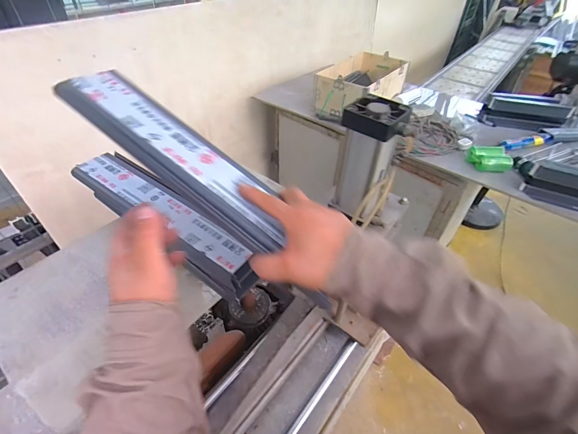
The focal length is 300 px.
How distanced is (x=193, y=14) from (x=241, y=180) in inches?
46.35

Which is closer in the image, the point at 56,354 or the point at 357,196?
the point at 56,354

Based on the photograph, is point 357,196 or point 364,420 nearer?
point 357,196

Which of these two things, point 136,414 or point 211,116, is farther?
point 211,116

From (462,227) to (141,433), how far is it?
2.446 meters

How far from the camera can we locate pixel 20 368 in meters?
0.423

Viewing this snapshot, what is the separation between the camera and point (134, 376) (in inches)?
9.97

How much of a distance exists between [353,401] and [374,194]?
114.7cm

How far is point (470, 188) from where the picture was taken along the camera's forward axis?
1.132 m

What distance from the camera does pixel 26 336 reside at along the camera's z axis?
45.1 cm

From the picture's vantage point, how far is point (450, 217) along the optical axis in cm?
125.1

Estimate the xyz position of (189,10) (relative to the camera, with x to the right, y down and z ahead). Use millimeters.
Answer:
(-388, -800, 1183)

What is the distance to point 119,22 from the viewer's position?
3.327 ft

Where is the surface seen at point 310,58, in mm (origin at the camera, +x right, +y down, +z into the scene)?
(134, -988, 1900)

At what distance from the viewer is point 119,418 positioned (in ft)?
0.793

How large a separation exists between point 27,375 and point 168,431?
306 mm

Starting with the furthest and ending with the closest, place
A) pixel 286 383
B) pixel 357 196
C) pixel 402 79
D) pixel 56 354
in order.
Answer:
pixel 402 79, pixel 286 383, pixel 357 196, pixel 56 354

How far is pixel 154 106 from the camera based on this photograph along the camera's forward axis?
398 mm

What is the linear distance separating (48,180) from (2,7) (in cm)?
51.1

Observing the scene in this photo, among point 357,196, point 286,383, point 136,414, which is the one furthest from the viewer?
point 286,383

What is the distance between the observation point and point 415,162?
4.062 feet

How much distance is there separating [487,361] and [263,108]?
1.582 m

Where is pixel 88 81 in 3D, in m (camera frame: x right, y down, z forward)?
(-0.253, -0.171, 0.385)
